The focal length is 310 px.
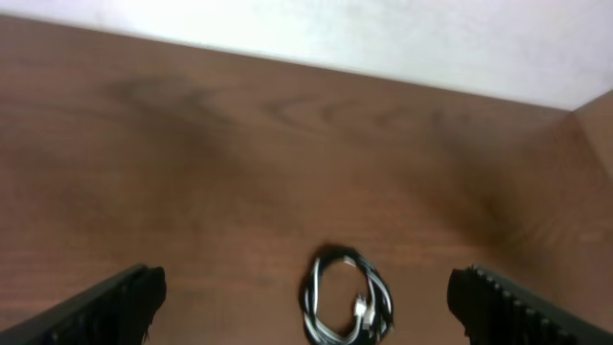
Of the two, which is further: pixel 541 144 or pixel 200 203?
pixel 541 144

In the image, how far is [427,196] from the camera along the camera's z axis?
0.522 m

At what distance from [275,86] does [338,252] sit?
0.276 m

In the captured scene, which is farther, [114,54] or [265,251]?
[114,54]

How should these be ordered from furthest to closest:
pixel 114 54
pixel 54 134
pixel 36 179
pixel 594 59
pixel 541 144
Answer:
pixel 541 144
pixel 594 59
pixel 114 54
pixel 54 134
pixel 36 179

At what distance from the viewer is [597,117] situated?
0.821m

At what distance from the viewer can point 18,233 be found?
0.294 m

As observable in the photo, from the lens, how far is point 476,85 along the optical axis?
2.213 feet

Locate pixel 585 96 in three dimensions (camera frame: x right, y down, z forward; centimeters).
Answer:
(71.2, -19.7, 79.2)

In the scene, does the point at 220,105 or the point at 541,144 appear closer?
the point at 220,105

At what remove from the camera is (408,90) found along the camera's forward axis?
63.5 cm

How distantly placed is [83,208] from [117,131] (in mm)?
100

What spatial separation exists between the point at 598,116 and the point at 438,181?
62.8cm

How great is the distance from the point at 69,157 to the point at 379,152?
1.396 feet

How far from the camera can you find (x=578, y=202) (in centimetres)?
69.5

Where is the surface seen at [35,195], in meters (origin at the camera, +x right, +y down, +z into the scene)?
(-0.277, 0.023, 0.313)

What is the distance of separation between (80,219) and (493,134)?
0.754 metres

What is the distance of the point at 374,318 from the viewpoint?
38.6 cm

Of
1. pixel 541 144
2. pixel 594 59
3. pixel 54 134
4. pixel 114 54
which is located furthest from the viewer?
pixel 541 144

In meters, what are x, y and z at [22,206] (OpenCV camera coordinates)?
(-0.283, 0.033, 0.305)

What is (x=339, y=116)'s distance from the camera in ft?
1.725

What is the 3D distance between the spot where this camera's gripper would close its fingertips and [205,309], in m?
0.276

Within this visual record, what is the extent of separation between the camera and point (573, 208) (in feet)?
2.214

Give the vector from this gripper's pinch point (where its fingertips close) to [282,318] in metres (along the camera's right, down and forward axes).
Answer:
(-0.029, 0.131, 0.254)

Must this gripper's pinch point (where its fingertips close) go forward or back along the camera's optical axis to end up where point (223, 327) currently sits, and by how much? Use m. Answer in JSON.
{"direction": "forward", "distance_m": 0.229}

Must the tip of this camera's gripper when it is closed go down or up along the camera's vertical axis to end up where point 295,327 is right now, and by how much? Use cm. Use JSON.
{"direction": "down", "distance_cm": 14.1}

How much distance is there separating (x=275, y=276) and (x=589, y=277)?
0.622 metres
